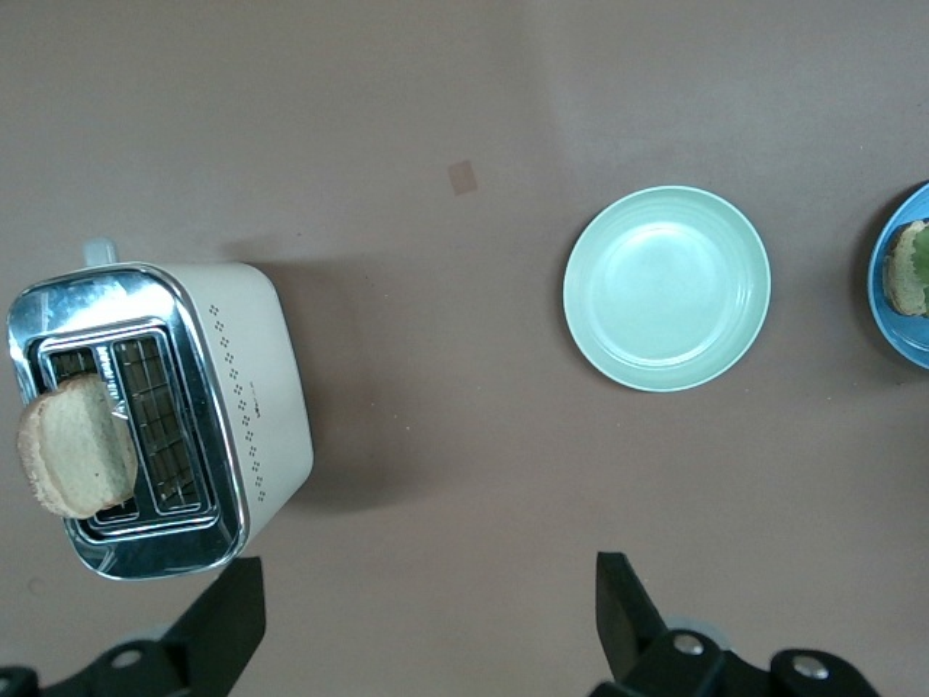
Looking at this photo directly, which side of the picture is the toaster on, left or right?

Left

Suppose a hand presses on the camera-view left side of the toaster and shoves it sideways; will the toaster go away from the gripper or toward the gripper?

Toward the gripper

